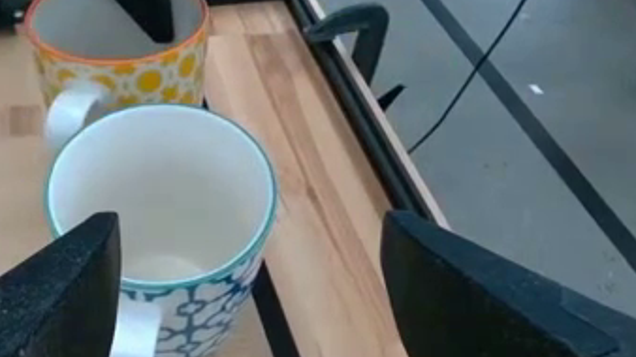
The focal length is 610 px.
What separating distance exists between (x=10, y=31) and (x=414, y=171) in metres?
0.448

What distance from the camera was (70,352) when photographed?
7.5cm

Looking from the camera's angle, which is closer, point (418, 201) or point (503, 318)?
point (503, 318)

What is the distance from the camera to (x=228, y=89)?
2.075ft

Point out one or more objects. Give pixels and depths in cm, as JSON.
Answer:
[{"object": "yellow-dotted mug", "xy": [119, 64], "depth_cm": 24.8}]

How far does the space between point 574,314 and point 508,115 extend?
1.867 m

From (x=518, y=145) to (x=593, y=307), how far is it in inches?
70.12

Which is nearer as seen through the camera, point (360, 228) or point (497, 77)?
point (360, 228)

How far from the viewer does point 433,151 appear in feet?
5.599

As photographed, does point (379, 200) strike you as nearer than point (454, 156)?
Yes

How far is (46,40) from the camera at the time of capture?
0.859ft

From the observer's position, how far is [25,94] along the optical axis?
0.561 metres

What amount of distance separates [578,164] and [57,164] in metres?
1.746

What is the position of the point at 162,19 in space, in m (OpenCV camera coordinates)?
(-0.076, -0.079, 0.291)

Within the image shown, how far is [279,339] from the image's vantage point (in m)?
0.271

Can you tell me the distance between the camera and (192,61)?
276mm

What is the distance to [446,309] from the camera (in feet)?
0.299

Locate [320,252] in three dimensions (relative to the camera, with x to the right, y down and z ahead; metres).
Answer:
(0.000, 0.061, 0.530)
